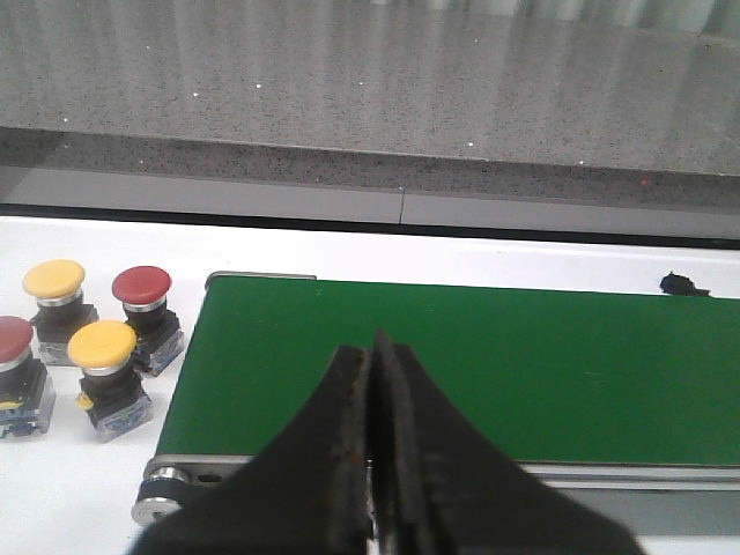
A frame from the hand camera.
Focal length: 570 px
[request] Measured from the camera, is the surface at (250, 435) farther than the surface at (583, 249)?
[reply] no
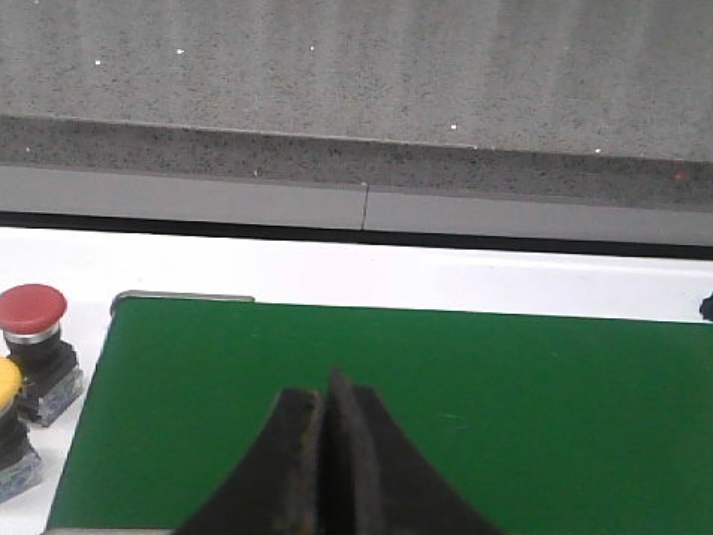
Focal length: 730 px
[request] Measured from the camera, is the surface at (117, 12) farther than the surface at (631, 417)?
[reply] yes
